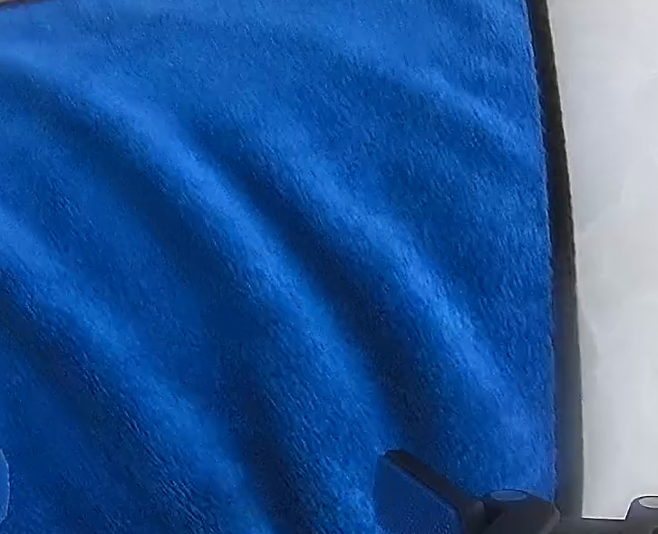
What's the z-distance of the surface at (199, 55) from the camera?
Approximately 0.250 m.

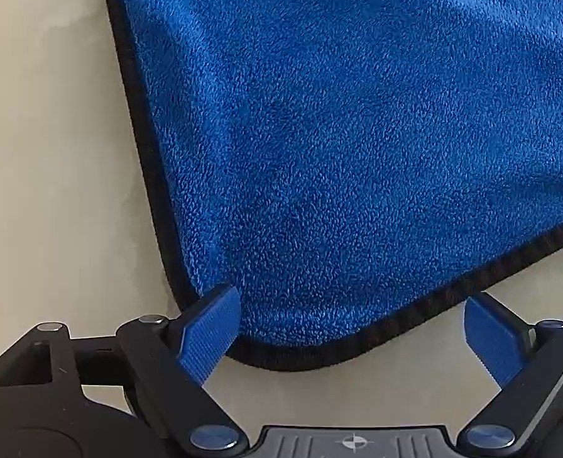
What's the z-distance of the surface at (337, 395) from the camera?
Approximately 0.154 m.

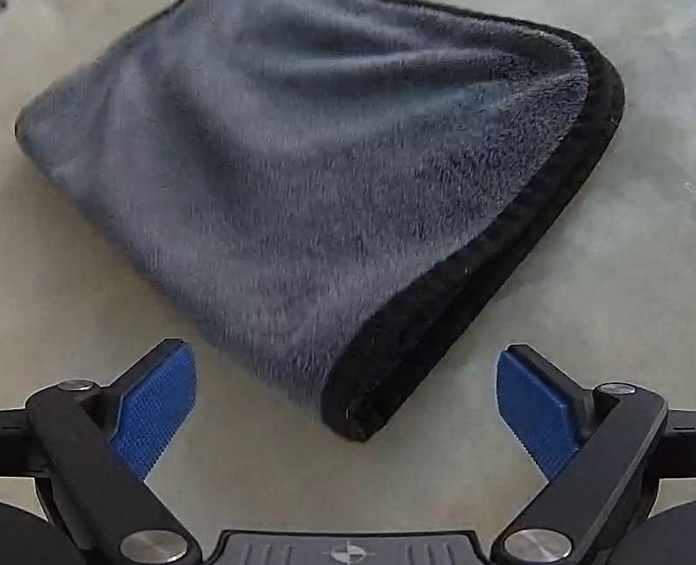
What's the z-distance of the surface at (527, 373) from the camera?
Approximately 0.118 m.

